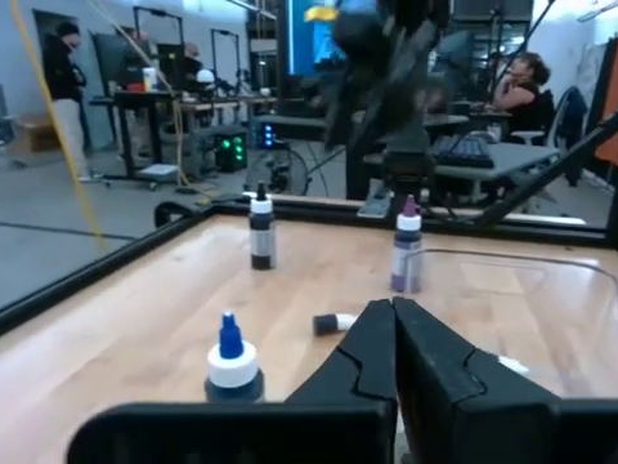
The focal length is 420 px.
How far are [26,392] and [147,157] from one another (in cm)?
496.5

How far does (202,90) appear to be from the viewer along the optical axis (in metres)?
4.641

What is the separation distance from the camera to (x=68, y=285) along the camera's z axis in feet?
1.716

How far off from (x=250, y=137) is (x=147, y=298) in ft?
15.877

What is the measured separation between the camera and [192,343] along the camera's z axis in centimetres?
42.0

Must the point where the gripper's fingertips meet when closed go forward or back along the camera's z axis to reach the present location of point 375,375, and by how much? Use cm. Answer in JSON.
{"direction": "back", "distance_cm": 4.4}

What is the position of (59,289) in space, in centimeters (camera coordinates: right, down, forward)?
(-28.9, 6.7, 51.1)

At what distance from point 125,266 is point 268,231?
21.1cm

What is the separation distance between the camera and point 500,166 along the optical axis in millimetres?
978

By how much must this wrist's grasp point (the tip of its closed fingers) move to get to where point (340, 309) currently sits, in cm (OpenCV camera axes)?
(1.6, 7.0, 37.2)

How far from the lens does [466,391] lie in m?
0.058

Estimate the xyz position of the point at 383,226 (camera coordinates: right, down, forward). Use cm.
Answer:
(13.5, -1.0, 74.7)

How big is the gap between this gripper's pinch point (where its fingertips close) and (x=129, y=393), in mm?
314

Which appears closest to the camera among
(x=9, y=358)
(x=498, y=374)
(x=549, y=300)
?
(x=498, y=374)

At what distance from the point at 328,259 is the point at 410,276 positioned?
14.6 centimetres

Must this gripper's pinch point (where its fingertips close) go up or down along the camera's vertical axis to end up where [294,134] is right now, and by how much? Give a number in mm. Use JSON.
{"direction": "up", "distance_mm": 318}

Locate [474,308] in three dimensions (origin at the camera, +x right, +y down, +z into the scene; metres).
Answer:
(0.195, 0.090, 0.473)

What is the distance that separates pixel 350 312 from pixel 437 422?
0.413m

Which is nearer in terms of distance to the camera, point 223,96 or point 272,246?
point 272,246

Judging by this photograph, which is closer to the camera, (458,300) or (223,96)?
(458,300)

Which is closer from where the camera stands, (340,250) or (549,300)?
(549,300)

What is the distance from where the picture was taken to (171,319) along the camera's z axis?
1.529 ft

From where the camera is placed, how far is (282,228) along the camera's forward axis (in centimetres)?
75.6

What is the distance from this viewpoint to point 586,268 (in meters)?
0.573

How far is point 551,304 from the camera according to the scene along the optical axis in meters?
0.479

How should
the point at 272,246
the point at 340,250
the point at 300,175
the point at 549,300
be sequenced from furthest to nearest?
the point at 300,175 > the point at 340,250 > the point at 272,246 > the point at 549,300

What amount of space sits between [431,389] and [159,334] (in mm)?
415
